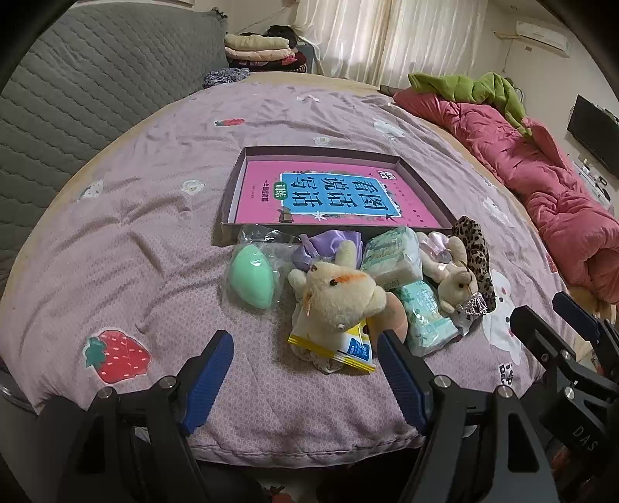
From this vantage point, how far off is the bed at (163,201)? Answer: Around 28.2 cm.
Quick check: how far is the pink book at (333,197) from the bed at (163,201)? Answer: Just about 24.5 cm.
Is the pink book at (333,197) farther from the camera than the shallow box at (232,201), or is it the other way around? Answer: The pink book, I'd say.
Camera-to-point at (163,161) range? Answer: Its depth is about 35.0 cm.
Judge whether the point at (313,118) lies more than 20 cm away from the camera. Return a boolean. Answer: true
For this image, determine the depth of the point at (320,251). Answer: The depth is 19.4 cm.
